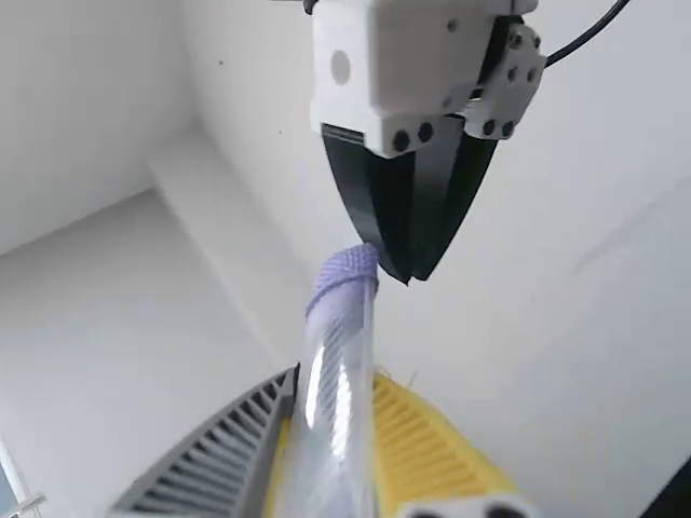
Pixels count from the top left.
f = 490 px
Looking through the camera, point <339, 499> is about 12 cm away.
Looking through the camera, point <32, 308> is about 127 cm away.
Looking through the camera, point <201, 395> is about 121 cm away.
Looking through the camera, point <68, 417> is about 116 cm away.
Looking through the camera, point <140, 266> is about 134 cm away.
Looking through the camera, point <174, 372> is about 123 cm away.
